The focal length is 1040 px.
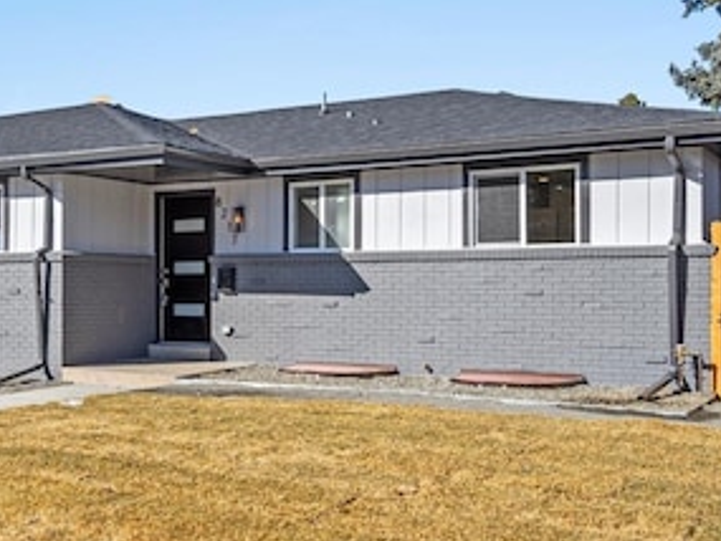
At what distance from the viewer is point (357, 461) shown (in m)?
7.81

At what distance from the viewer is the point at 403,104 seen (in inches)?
658

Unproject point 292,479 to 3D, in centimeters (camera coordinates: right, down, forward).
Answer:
(-48, 142, 724)

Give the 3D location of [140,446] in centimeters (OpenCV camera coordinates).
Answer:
(-178, 142, 836)

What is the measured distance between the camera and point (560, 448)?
332 inches

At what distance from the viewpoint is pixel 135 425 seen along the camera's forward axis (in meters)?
9.26

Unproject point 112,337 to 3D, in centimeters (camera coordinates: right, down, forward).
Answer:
(-350, 96, 1446)

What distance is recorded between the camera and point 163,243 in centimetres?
1551

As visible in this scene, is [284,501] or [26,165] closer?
[284,501]

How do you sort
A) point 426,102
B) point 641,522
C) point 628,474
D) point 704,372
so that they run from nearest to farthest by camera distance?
1. point 641,522
2. point 628,474
3. point 704,372
4. point 426,102

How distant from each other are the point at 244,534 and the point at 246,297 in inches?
347

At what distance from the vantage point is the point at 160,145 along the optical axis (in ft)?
41.6

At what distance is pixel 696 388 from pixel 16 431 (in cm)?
737

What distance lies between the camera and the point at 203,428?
9.14 meters

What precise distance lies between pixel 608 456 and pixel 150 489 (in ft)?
11.3

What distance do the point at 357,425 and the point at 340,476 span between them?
6.55 ft

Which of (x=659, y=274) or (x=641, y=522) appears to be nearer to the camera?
(x=641, y=522)

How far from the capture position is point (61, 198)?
13.6m

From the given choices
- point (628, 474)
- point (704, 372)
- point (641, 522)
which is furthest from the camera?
point (704, 372)

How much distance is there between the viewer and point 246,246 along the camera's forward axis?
14.6 meters

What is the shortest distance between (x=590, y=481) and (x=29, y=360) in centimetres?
875

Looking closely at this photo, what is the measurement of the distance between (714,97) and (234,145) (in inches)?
721

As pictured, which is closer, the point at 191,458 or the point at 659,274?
the point at 191,458
